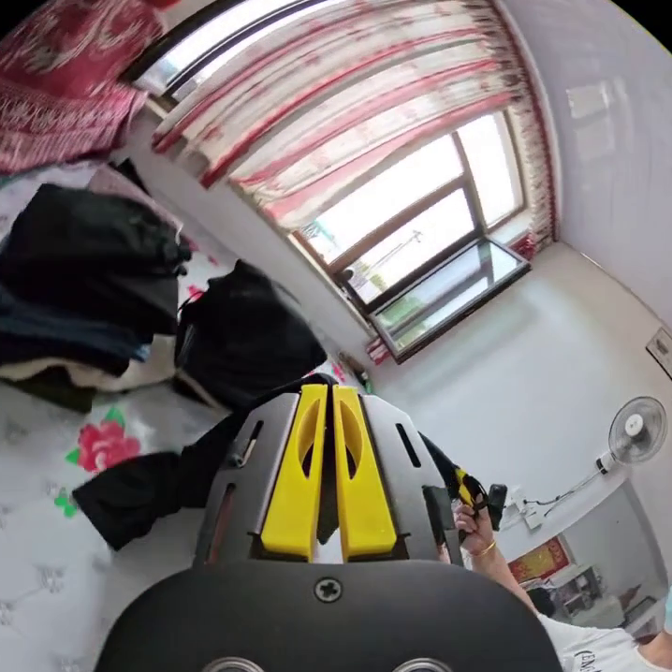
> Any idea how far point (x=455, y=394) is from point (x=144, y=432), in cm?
226.3 centimeters.
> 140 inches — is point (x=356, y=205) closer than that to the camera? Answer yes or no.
Yes.
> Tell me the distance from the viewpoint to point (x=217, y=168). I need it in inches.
50.3 inches.
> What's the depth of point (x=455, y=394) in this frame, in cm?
215.0 centimeters.
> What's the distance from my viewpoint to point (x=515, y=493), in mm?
1440 millimeters.
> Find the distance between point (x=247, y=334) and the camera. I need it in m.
0.642 meters.
